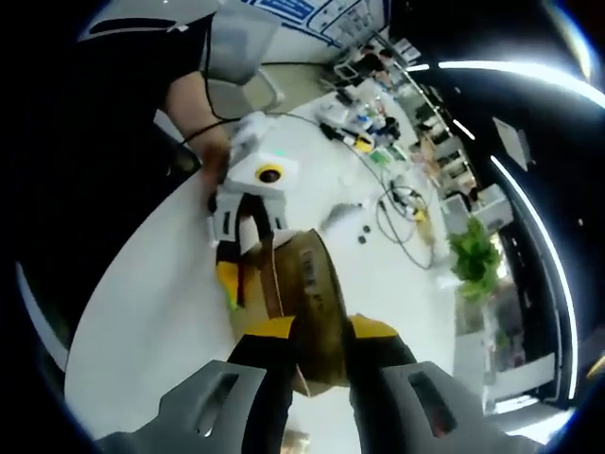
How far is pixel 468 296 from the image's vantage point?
0.618 m

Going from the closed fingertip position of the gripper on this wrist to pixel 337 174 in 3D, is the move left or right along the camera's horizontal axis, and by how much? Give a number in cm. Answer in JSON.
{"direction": "right", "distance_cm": 4.3}

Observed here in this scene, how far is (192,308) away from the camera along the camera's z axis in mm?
196

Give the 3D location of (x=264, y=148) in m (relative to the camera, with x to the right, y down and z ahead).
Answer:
(-0.051, -0.075, 0.175)

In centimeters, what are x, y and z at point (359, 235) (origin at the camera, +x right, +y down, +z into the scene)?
(10.3, 2.1, 48.9)

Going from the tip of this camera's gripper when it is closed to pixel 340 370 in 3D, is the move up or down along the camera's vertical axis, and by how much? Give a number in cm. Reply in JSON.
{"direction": "down", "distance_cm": 3.5}

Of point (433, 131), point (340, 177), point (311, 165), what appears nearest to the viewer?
point (311, 165)

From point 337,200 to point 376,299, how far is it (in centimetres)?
25.4

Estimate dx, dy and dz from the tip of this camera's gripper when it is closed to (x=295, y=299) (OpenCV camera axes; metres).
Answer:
(-0.029, -0.001, 0.018)

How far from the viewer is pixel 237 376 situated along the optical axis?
0.157ft

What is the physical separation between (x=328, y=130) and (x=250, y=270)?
1.740 feet

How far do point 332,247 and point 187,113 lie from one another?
0.372 m

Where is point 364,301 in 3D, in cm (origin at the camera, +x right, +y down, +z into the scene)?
(10.0, 15.9, 40.6)

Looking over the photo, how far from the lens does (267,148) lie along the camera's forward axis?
0.176 m

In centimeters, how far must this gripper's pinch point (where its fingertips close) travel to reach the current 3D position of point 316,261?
3.7

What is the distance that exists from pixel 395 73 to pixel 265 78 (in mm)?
5254

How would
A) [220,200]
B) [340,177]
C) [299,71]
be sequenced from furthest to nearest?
1. [299,71]
2. [340,177]
3. [220,200]

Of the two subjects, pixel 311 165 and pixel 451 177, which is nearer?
pixel 311 165

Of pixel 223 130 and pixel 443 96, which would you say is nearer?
pixel 223 130

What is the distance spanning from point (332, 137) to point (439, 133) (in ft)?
19.015

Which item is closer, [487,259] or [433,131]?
[487,259]

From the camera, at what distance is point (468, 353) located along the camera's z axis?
0.688 metres

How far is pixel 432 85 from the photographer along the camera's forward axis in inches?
148.88

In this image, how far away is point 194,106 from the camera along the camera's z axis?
23.8cm

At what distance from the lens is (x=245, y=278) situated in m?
0.178

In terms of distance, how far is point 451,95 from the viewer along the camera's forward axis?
3550 millimetres

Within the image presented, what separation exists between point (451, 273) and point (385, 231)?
1.368 feet
